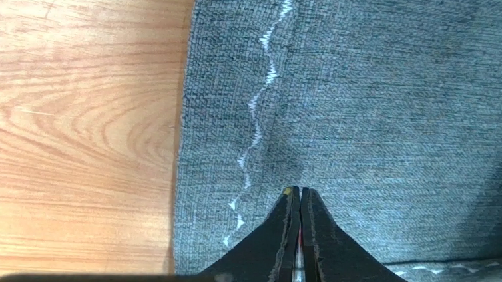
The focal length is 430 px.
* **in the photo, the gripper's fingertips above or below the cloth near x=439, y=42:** below
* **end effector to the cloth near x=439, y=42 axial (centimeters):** 3
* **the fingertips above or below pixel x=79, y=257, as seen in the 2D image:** above
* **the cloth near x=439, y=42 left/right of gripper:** right
